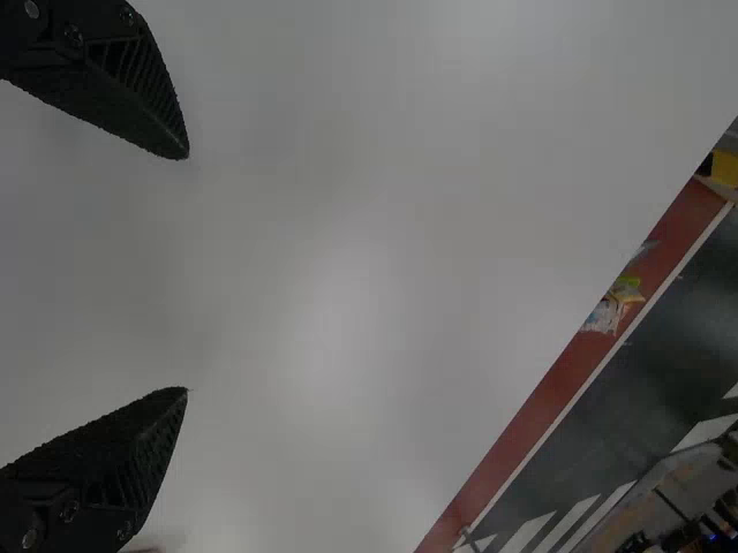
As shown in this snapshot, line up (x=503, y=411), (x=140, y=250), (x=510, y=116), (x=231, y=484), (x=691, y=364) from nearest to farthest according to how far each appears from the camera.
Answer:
(x=140, y=250), (x=510, y=116), (x=231, y=484), (x=503, y=411), (x=691, y=364)

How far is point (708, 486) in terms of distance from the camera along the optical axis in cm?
723.6

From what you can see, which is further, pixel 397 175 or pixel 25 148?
pixel 397 175

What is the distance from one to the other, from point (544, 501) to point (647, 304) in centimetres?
235.1

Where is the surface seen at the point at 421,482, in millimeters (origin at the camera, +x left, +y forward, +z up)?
(-65, 548, -256)

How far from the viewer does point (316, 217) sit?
0.886 feet

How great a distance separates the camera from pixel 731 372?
15.531ft

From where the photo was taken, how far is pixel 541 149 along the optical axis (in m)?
0.325

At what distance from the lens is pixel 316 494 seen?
0.455 m

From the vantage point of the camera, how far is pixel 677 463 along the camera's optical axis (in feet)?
19.205

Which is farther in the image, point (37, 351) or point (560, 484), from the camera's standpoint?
point (560, 484)

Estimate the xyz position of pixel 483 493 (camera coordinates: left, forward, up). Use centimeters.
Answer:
(-82.8, 322.7, -159.2)

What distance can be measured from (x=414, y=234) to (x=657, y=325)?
3.285m

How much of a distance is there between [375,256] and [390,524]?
0.431m

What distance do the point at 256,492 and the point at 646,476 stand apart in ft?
22.245

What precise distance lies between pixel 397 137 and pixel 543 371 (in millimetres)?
378

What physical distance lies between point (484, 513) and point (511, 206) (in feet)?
12.247

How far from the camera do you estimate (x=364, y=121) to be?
249 mm

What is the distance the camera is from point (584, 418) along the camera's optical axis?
3332 millimetres

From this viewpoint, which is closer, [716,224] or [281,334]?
[281,334]

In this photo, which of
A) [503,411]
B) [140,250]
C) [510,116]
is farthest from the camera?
[503,411]

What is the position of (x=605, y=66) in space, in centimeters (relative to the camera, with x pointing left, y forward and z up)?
(-16.3, 30.8, 14.2)

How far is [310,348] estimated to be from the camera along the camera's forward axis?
33.1 centimetres
